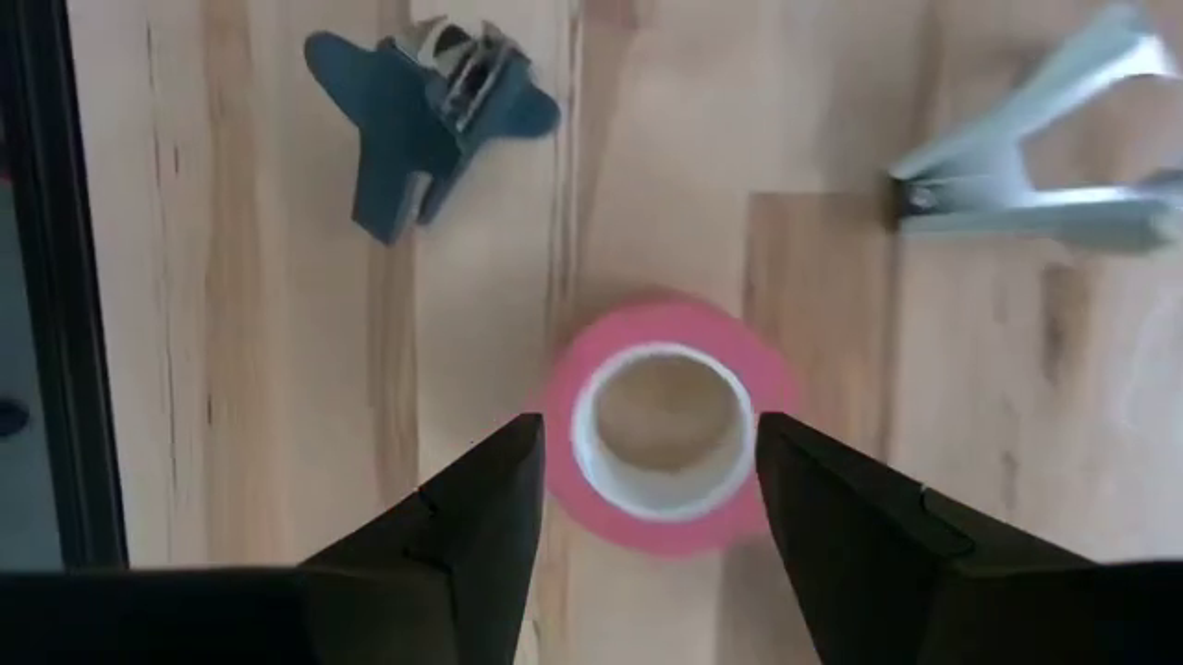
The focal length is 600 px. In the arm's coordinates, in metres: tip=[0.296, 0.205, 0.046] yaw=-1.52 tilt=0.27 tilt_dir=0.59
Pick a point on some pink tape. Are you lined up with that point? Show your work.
Pink tape: pixel (666, 422)
Where the gripper would land: (670, 375)
Error right in the picture: about -0.002 m
Error up in the picture: about -0.013 m
Picture right, in the arm's axes = (cos(yaw), sin(yaw)) = (cos(-1.52), sin(-1.52)) = (0.051, -0.999)
Picture up, in the arm's axes = (-sin(yaw), cos(yaw)) = (0.999, 0.051)
Move = error right * picture right + error up * picture up = -0.002 * (0.051, -0.999) + (-0.013) * (0.999, 0.051) = (-0.013, 0.001) m
Target = tip + move = (0.296, 0.205) + (-0.013, 0.001) = (0.283, 0.206) m
Length of the move = sqrt((-0.013)^2 + 0.001^2) = 0.013 m
Lined up (within 0.02 m)? 0.013 < 0.02, so yes
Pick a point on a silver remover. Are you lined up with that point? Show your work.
Silver remover: pixel (980, 165)
Where the gripper would land: (670, 375)
Error right in the picture: about 0.071 m
Error up in the picture: about 0.053 m
Picture right, in the arm's axes = (cos(yaw), sin(yaw)) = (cos(-1.52), sin(-1.52)) = (0.051, -0.999)
Picture up, in the arm's axes = (-sin(yaw), cos(yaw)) = (0.999, 0.051)
Move = error right * picture right + error up * picture up = 0.071 * (0.051, -0.999) + 0.053 * (0.999, 0.051) = (0.057, -0.068) m
Target = tip + move = (0.296, 0.205) + (0.057, -0.068) = (0.353, 0.137) m
Length of the move = sqrt(0.057^2 + (-0.068)^2) = 0.089 m
Lined up (within 0.02 m)? 0.089 >= 0.02, so no
